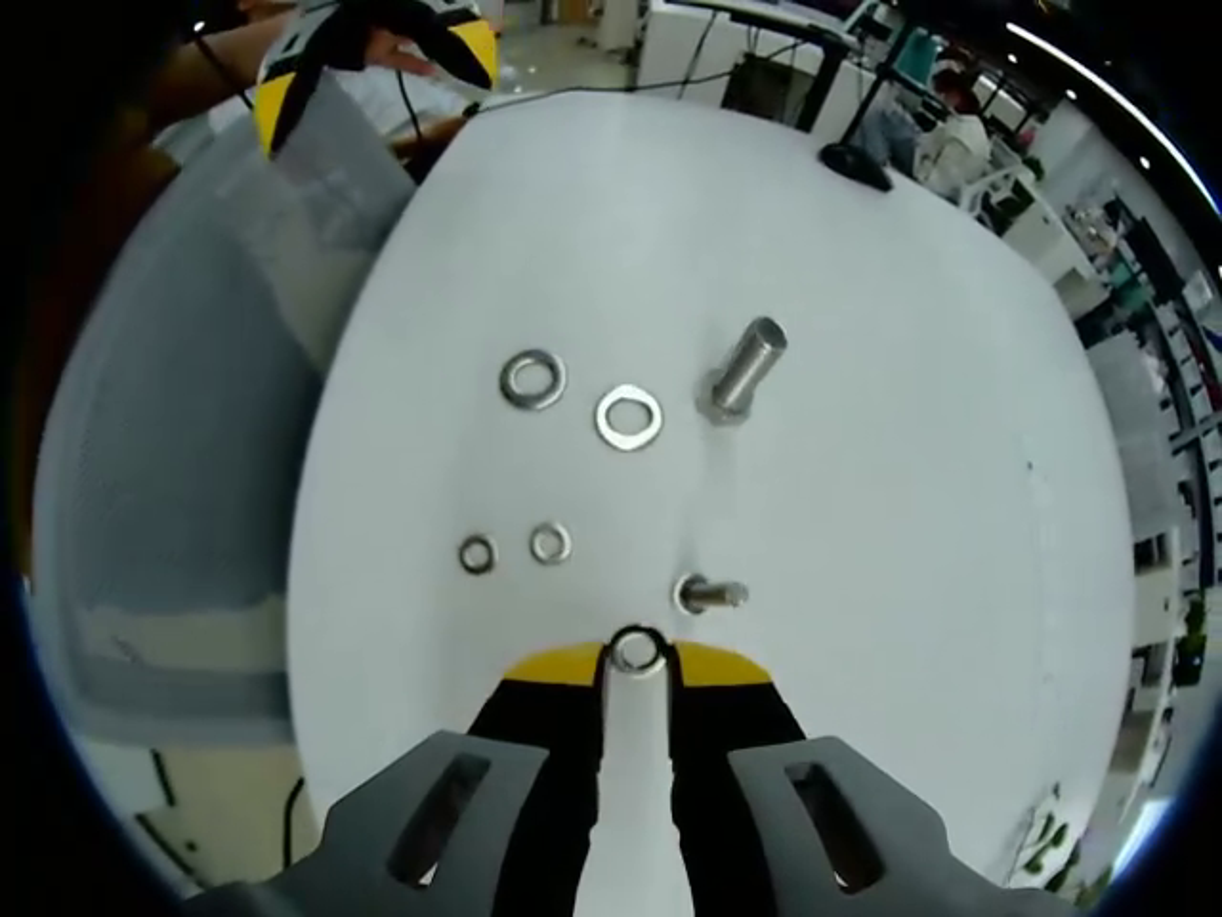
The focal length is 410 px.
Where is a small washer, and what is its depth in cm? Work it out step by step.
Pixel: (531, 358)
Edges: (501, 380), (566, 380)
Size in pixels = 566 − 501 = 65 px
Physical size ≈ 3.6 cm
Depth = focal length × physical size / size in pixels = 410 × 3.6 / 65 = 22.7 cm
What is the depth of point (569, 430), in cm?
20.6
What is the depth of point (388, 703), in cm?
15.2
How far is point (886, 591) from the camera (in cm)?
19.7
